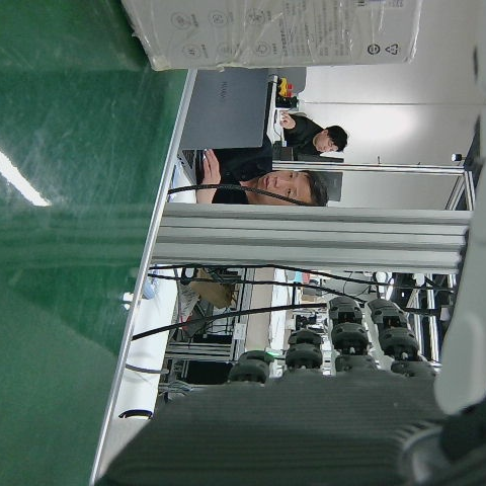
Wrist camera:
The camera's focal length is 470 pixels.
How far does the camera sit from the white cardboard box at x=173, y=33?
Close to 27.4cm.
